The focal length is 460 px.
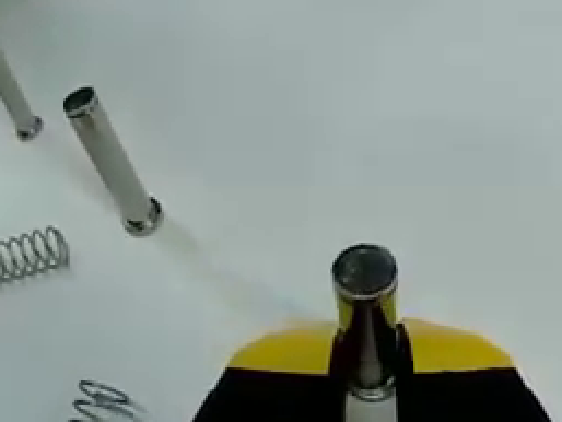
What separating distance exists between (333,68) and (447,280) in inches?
4.89

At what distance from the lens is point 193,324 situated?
0.144m

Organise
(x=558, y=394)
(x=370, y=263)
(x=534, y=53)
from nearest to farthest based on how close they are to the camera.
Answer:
(x=370, y=263) → (x=558, y=394) → (x=534, y=53)

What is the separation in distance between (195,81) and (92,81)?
0.232ft

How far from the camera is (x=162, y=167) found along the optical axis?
0.193 metres

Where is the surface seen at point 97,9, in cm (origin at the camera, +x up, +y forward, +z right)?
(15.0, 32.3, -15.2)

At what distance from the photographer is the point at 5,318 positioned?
155 millimetres

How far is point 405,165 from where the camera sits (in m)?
0.170

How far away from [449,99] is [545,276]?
9.4 cm

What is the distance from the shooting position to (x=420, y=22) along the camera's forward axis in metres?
0.234

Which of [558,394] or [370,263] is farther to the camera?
[558,394]

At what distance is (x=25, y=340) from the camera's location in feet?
0.486

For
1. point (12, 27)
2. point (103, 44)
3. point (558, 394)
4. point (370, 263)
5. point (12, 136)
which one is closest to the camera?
point (370, 263)

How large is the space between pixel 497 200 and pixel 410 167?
0.035 meters

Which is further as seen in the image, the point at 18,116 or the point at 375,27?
the point at 375,27

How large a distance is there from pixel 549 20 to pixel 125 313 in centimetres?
26.1

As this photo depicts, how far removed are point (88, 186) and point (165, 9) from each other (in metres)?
0.165

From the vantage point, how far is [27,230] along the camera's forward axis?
182 millimetres

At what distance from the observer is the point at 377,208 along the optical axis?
0.525 feet

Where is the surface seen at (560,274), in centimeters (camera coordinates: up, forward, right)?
(-2.4, 12.8, 8.7)

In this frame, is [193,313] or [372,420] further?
[193,313]

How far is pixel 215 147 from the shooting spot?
195 millimetres

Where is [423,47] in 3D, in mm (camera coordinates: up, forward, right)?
(83, 218, 72)
